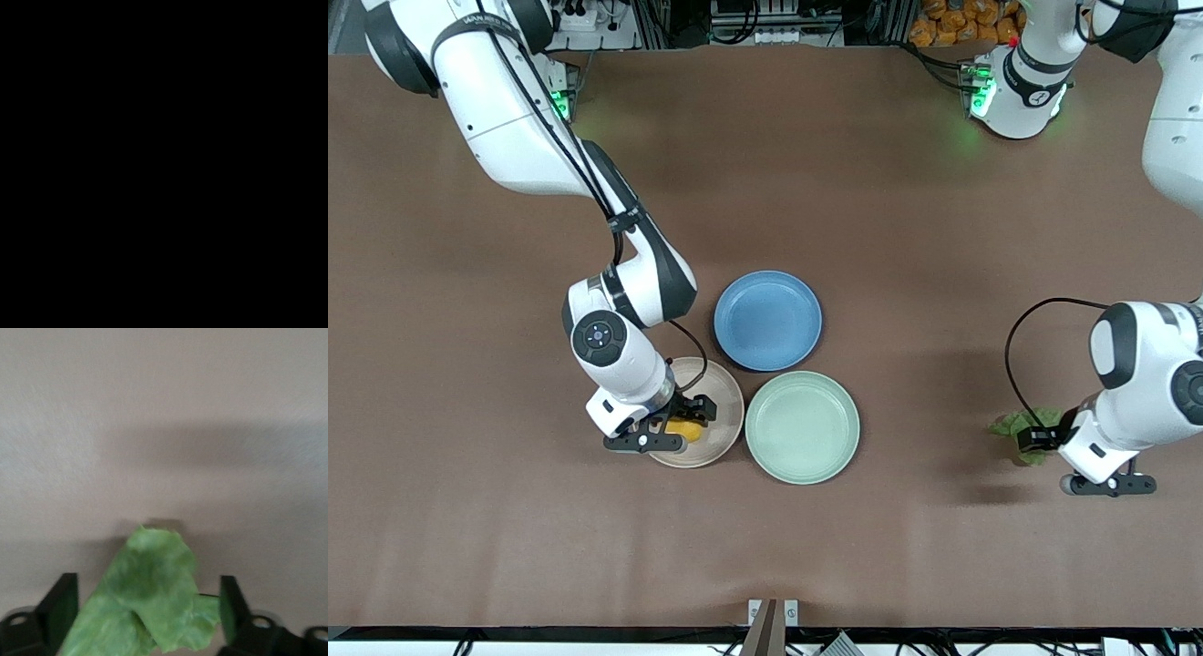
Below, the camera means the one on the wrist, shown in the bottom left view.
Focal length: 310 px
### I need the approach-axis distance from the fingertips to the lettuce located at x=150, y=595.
That'd be 1.6 cm.

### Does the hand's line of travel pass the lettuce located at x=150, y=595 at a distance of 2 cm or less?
Yes.

